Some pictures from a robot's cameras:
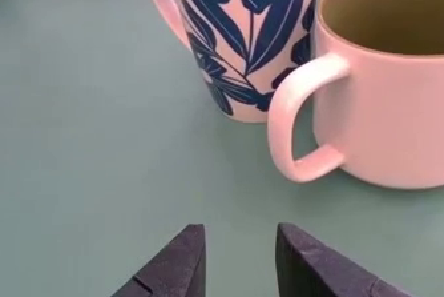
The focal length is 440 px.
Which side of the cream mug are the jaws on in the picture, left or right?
Left.

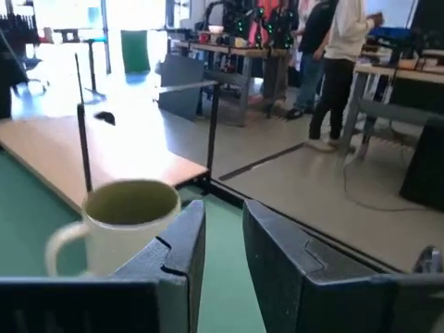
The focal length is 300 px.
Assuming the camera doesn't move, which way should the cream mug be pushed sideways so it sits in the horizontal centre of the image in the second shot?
Right.

